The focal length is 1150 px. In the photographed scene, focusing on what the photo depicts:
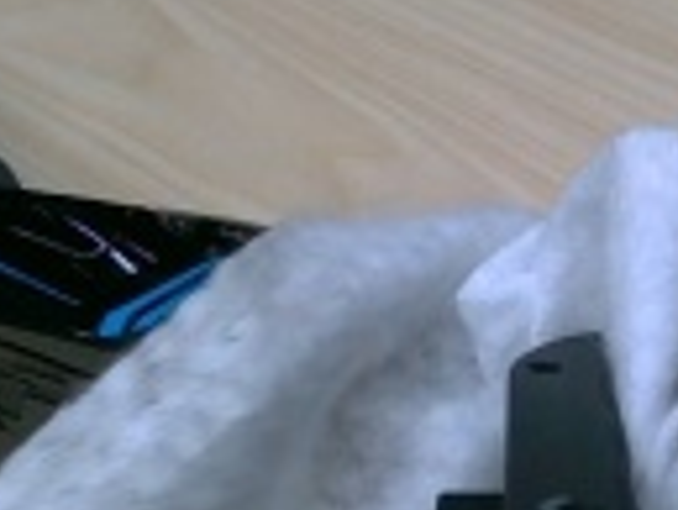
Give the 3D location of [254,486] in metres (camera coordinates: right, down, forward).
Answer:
(-0.008, 0.025, 0.122)

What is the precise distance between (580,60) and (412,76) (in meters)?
0.04

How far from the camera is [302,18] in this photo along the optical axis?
0.29m

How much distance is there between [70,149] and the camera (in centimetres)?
27.2

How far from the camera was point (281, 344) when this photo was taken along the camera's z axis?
12.4 cm

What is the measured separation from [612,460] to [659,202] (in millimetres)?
46

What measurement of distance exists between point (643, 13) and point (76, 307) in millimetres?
174

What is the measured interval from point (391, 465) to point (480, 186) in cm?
10.7

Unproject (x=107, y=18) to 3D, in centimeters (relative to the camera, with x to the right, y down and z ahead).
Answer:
(-5.8, -6.0, 31.5)

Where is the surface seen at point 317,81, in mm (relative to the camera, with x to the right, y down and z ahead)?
(-4, -40, 272)

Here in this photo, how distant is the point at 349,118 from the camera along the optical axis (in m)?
0.26

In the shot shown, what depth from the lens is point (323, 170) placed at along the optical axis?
24.6 cm

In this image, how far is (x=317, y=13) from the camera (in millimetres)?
295

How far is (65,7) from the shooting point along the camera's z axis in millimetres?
322

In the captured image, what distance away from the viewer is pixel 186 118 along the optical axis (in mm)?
272

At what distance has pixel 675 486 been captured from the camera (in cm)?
8.6
